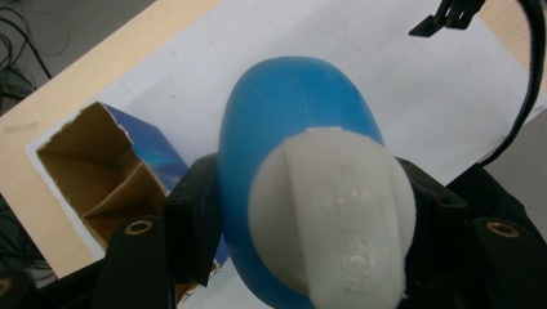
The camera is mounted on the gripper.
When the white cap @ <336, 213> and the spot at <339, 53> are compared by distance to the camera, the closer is the white cap @ <336, 213>.
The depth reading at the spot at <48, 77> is 119.0 cm.
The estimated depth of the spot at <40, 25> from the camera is 121.6 cm.
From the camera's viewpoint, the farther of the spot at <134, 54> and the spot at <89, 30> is the spot at <89, 30>.
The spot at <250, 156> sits 7.7 cm from the camera.
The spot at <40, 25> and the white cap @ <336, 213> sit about 165.5 cm from each other.
